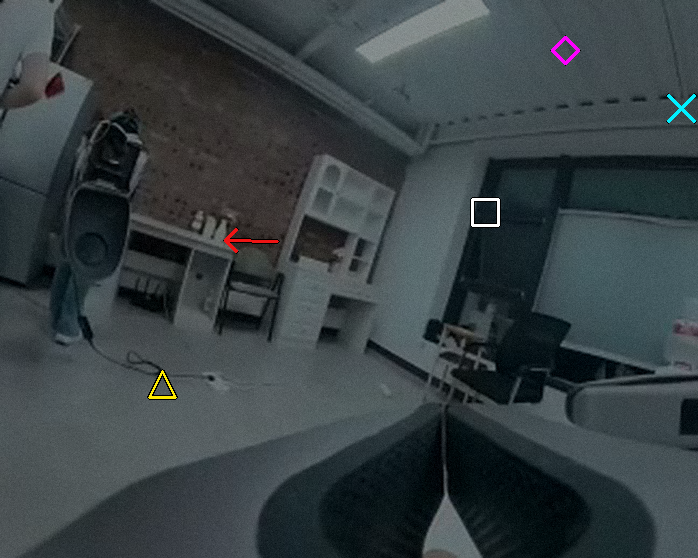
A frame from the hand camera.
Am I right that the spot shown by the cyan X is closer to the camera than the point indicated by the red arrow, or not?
yes

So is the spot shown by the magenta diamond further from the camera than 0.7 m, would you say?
yes

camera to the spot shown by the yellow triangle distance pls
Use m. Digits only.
1.73

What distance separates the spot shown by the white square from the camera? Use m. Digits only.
3.30

